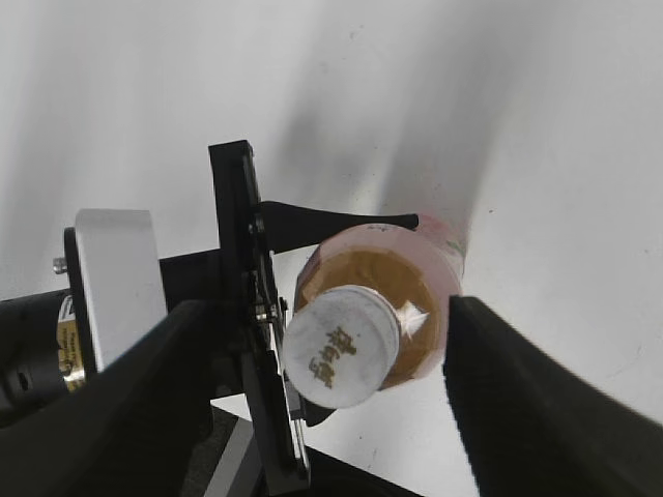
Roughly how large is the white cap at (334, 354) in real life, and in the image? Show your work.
Real size ≈ 3.5 cm
Opposite edges: (308, 399), (373, 291)
Size in the image = √((373 − 308)² + (399 − 291)²) = 126 px
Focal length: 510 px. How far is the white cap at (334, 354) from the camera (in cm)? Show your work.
Distance = focal length × real size ÷ size in the image = 510 × 3.5 ÷ 126 = 14.2 cm
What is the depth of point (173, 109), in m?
0.385
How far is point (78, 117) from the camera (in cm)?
40.5
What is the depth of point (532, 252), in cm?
33.2
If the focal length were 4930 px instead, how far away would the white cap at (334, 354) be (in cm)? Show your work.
Distance = focal length × real size ÷ size in the image = 4930 × 3.5 ÷ 126 = 136.9 cm
